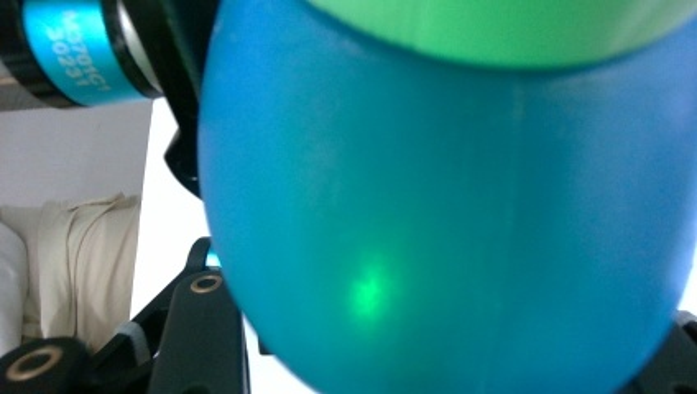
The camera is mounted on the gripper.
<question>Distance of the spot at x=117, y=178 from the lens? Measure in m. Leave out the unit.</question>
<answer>0.929</answer>
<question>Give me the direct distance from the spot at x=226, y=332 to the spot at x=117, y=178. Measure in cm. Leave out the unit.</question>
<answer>104.5</answer>
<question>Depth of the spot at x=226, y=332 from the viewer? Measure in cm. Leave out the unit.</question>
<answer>6.4</answer>
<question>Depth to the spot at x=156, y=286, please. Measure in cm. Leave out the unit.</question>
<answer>21.9</answer>
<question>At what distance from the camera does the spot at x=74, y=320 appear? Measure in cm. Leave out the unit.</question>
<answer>34.8</answer>
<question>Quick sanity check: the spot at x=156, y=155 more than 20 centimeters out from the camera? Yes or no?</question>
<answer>Yes.</answer>
